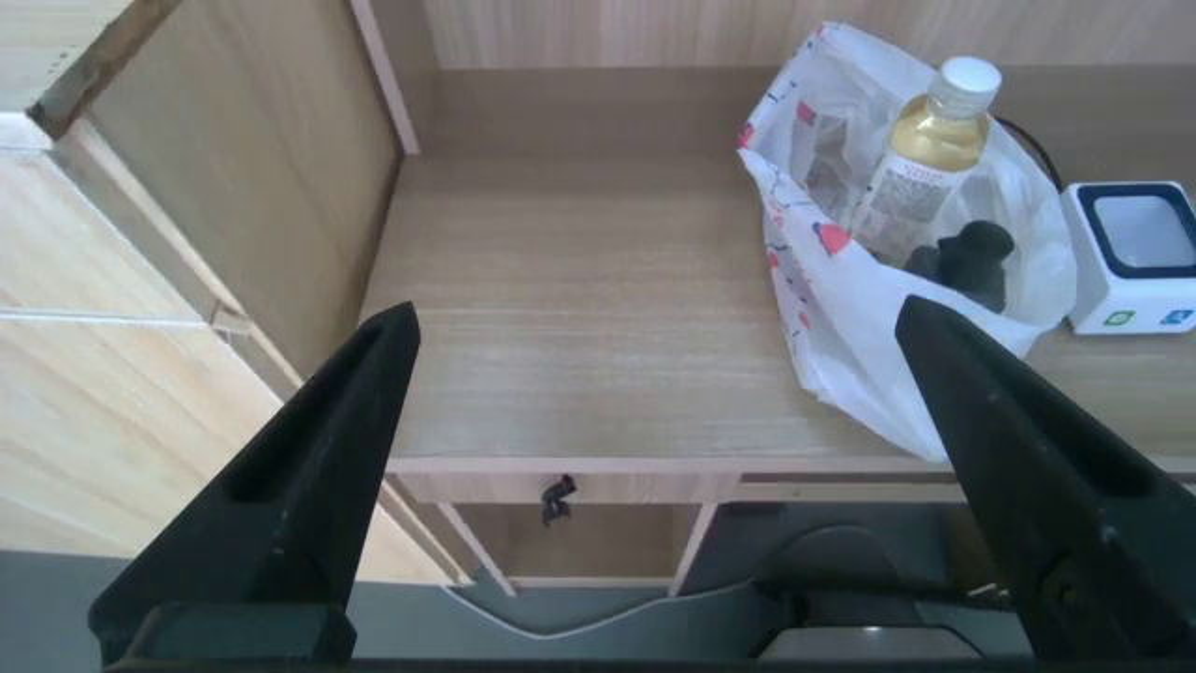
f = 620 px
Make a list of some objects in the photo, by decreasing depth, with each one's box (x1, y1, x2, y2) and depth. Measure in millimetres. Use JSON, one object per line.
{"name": "white plastic bag", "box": [738, 22, 1076, 462], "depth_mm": 574}
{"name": "wooden cabinet", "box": [353, 0, 1196, 593], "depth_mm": 562}
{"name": "black object", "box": [540, 475, 577, 527], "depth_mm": 494}
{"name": "white electronic device", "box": [1061, 181, 1196, 335], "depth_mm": 476}
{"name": "clear plastic bottle", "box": [848, 56, 1002, 265], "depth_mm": 418}
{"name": "black object", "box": [904, 221, 1015, 314], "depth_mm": 385}
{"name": "wooden cabinet", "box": [0, 0, 462, 583], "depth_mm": 344}
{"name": "black object", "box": [897, 297, 1196, 660], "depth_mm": 77}
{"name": "black object", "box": [88, 303, 420, 666], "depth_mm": 73}

